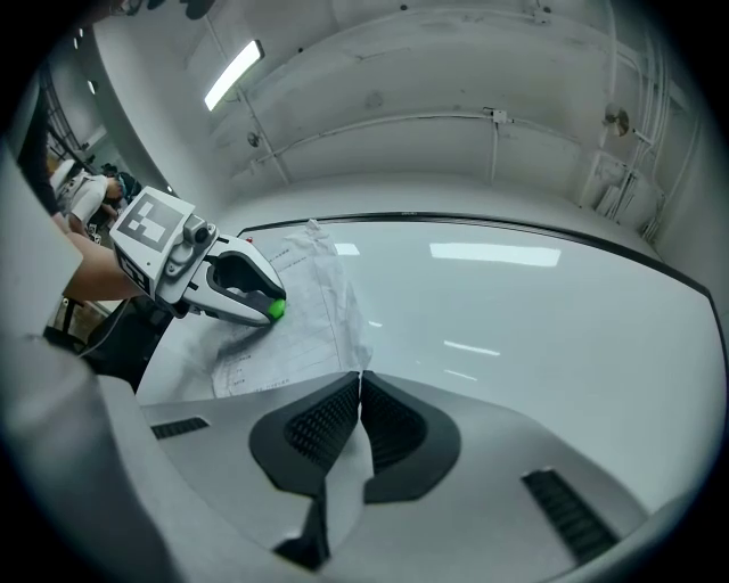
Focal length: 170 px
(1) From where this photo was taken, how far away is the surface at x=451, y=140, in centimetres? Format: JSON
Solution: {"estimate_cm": 98.3}
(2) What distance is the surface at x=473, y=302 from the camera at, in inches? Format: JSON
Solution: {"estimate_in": 5.2}
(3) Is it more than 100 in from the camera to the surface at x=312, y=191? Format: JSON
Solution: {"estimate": false}
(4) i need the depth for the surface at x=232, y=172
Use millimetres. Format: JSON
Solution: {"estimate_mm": 2320}
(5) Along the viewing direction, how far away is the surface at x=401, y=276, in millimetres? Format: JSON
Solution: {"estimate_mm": 175}
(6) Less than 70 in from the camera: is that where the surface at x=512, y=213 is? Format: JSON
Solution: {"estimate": true}
